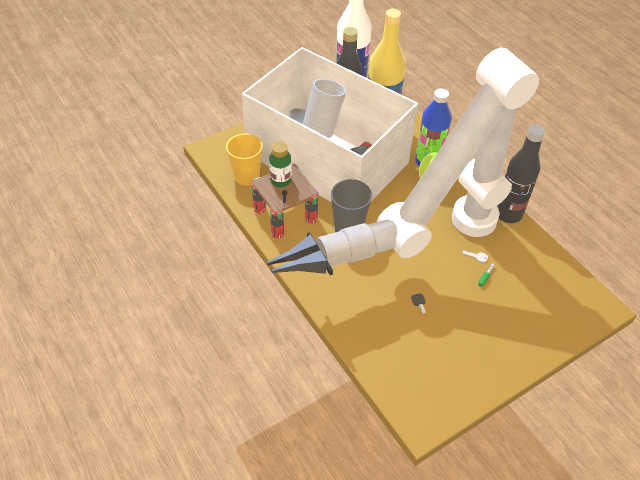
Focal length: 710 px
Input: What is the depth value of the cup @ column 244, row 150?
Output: About 151cm.
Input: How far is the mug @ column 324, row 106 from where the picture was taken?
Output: About 142cm.
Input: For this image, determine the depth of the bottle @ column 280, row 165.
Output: About 136cm.
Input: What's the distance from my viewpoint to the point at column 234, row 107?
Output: About 290cm.
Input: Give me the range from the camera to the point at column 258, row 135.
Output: About 150cm.
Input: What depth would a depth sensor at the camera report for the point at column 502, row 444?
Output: About 202cm.
